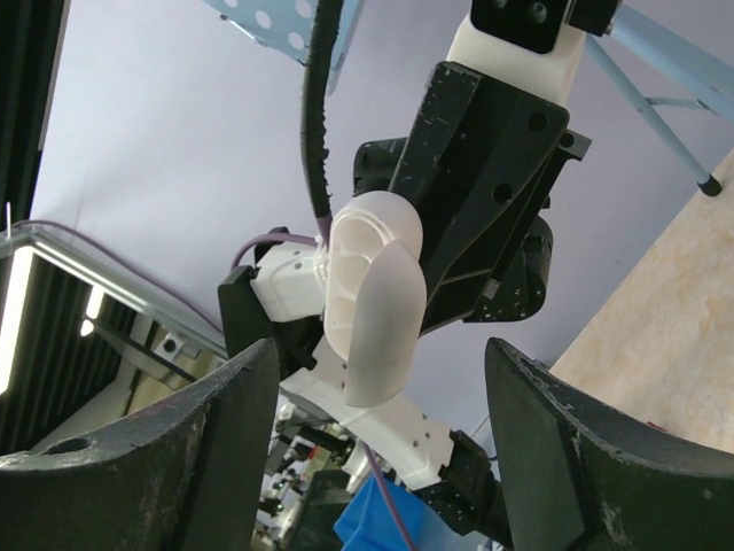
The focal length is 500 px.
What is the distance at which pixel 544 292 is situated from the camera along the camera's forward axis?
325 mm

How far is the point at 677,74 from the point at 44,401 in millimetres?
4572

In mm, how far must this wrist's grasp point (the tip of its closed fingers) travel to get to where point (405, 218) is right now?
39

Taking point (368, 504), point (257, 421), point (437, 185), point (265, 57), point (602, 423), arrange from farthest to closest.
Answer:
point (368, 504) > point (265, 57) > point (437, 185) > point (257, 421) > point (602, 423)

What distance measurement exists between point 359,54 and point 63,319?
3.62 metres

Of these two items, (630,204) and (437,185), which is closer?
(437,185)

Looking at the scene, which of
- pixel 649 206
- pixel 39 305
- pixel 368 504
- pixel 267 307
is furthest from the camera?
pixel 39 305

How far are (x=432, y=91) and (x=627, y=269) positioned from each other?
631mm

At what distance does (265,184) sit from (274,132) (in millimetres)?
86

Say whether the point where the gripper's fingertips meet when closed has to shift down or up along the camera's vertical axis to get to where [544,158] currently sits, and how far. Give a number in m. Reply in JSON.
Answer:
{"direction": "up", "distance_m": 0.069}

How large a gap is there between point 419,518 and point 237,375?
0.94 meters

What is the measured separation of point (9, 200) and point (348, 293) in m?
2.94

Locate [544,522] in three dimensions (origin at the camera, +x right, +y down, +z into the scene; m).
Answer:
(0.033, 0.046, 0.090)

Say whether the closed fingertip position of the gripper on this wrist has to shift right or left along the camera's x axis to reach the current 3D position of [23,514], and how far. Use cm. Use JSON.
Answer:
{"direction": "left", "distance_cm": 3.8}

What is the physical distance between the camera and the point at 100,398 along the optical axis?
4539mm

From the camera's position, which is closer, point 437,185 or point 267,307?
point 437,185

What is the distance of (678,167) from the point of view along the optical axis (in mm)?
645

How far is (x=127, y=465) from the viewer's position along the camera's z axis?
63mm

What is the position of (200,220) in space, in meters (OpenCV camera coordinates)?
(-0.288, -0.094, 0.877)

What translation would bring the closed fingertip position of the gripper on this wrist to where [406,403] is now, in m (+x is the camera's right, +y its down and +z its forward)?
(0.039, 0.120, 0.396)

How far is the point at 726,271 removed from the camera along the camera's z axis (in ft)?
1.57

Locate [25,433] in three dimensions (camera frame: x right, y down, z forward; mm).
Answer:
(-2583, 1198, 3870)

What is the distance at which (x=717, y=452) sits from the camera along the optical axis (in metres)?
0.07

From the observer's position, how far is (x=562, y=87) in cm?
21.4

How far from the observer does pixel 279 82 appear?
2.427 ft

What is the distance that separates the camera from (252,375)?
0.378ft
